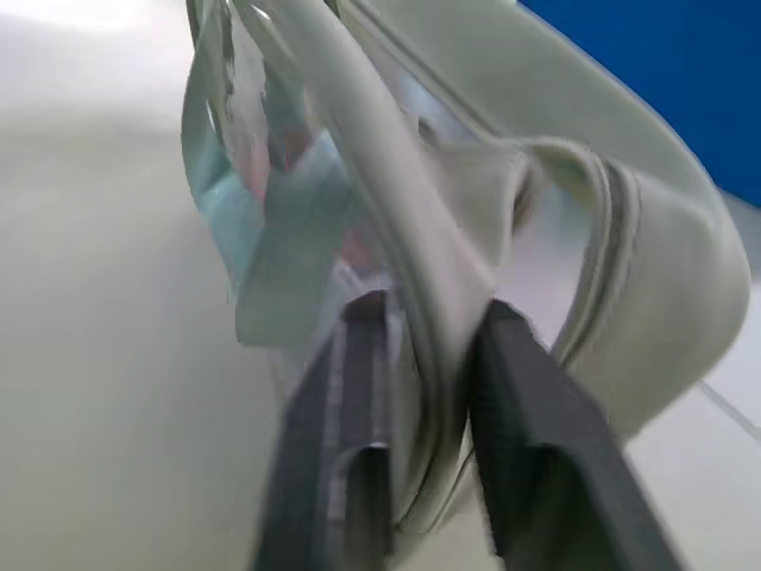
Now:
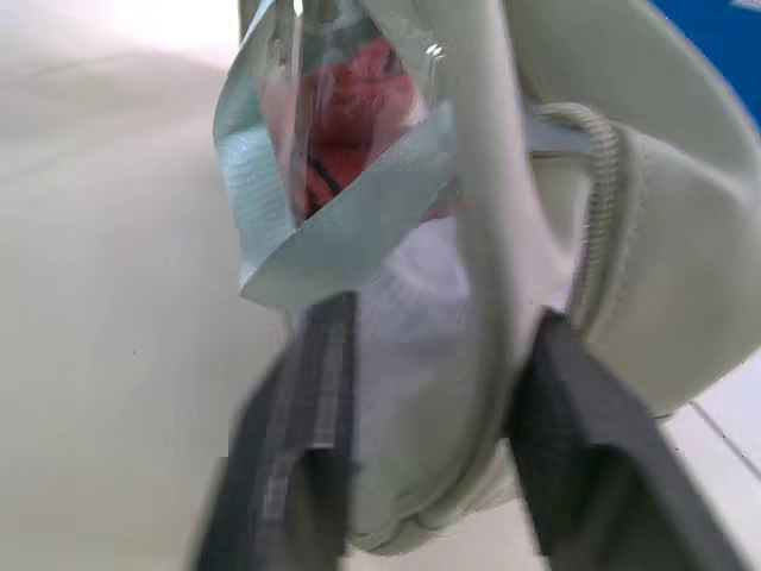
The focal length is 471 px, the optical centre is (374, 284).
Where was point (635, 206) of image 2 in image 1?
moved
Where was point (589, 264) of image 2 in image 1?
moved
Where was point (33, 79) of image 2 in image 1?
[36, 155]
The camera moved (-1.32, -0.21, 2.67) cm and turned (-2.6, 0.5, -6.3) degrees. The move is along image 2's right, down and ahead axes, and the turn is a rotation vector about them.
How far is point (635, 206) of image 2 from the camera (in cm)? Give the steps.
Same point in image 1: it moved, so can't triangulate
Depth ≈ 8.2 cm
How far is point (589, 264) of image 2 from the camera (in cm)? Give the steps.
Same point in image 1: it moved, so can't triangulate
Depth ≈ 8.4 cm
